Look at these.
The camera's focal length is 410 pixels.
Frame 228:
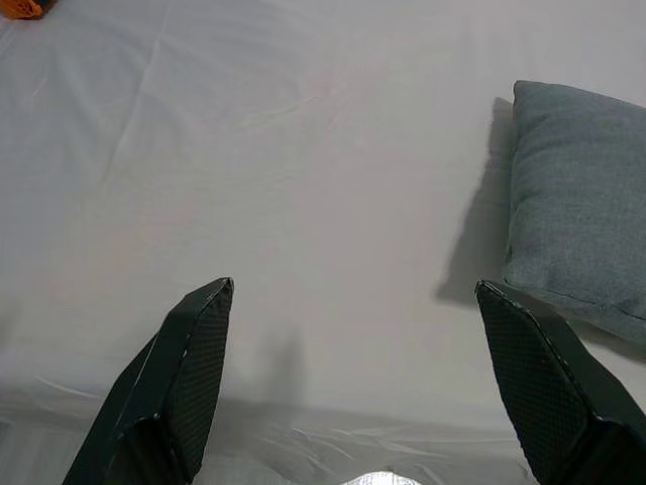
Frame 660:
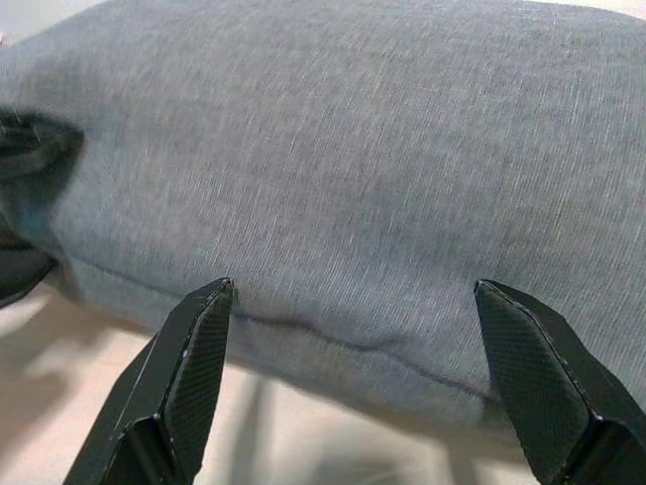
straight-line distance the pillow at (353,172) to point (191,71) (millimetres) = 66
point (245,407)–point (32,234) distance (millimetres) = 103
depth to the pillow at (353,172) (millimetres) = 106
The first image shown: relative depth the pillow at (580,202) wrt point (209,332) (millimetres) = 205
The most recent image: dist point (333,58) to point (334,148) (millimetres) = 32
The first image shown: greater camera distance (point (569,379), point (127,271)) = point (127,271)
